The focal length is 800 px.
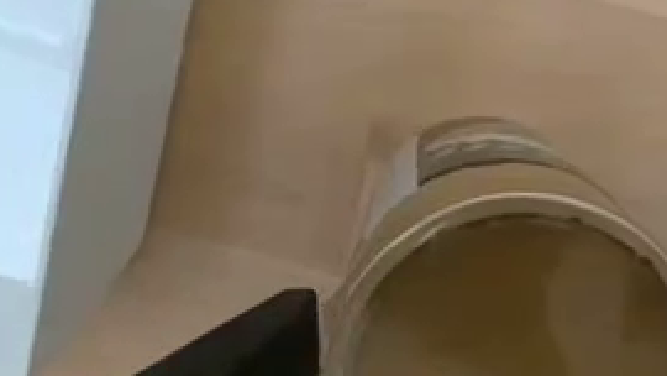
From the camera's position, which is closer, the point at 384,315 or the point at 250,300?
the point at 384,315

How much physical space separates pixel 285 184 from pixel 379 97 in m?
0.036

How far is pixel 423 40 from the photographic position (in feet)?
0.716

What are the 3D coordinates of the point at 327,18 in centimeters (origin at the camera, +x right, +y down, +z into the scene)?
(-0.1, -4.6, 22.0)

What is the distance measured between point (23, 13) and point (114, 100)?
71 millimetres

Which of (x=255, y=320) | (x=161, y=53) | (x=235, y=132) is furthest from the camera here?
(x=235, y=132)

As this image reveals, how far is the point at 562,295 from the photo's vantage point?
0.114 metres

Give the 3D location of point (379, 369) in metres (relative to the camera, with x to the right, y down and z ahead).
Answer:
(0.007, 0.027, 0.119)

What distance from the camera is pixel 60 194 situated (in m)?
0.151

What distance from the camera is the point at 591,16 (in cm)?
21.1

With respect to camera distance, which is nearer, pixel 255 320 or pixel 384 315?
pixel 255 320

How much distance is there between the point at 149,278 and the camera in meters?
0.241

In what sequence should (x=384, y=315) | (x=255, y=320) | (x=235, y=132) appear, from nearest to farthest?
(x=255, y=320) → (x=384, y=315) → (x=235, y=132)

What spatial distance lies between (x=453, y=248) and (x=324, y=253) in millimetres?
122

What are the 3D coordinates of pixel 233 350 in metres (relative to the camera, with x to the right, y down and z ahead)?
(-0.010, 0.017, 0.085)

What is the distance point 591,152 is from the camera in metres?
0.219

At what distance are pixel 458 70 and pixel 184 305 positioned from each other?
0.104 metres

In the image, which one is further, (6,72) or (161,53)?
(6,72)

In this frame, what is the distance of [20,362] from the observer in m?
0.160

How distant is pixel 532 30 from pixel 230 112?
86mm

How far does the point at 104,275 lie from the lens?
0.654 feet

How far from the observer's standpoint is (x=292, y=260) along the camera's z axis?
0.236 m

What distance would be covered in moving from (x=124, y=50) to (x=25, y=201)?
0.088 m
